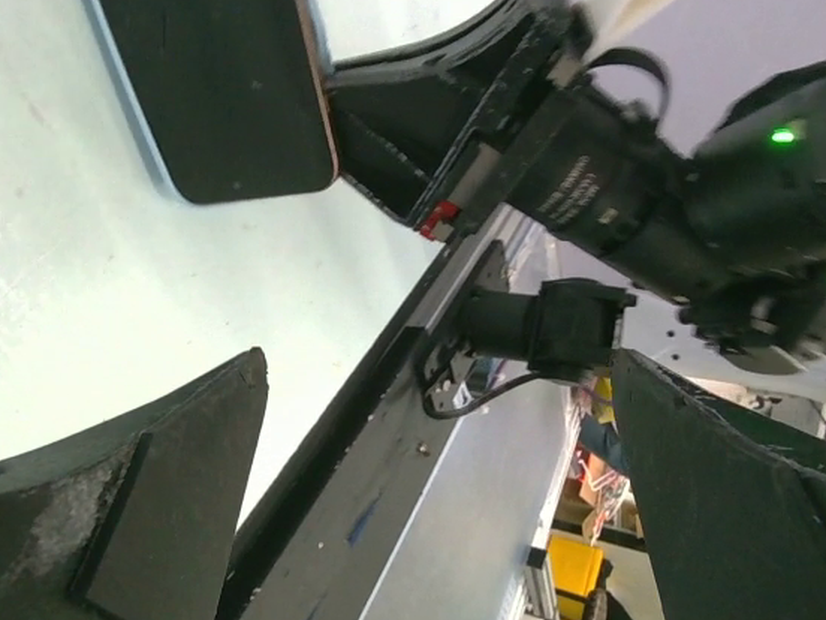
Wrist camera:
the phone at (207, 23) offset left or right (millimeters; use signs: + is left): +86
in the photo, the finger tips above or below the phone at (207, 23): below
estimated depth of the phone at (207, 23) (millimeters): 216
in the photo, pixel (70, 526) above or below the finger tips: below
